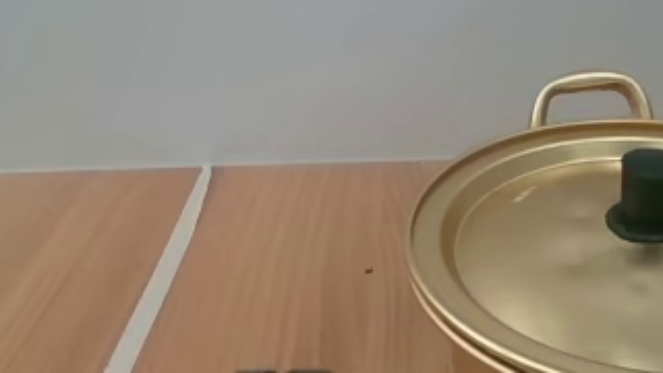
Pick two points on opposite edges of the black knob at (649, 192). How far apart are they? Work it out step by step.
Real size ~ 3.2 cm
Opposite edges: (646, 243), (652, 148)
Size in pixels = sqrt((652 - 646)**2 + (243 - 148)**2) = 95 px
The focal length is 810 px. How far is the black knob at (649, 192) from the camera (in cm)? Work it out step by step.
Depth = focal length * real size / size in pixels = 810 * 3.2 / 95 = 27.3 cm
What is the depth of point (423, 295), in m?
0.267
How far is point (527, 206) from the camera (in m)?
0.309
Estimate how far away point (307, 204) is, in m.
0.466
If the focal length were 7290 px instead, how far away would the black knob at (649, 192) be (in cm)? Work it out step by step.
Depth = focal length * real size / size in pixels = 7290 * 3.2 / 95 = 245.6 cm
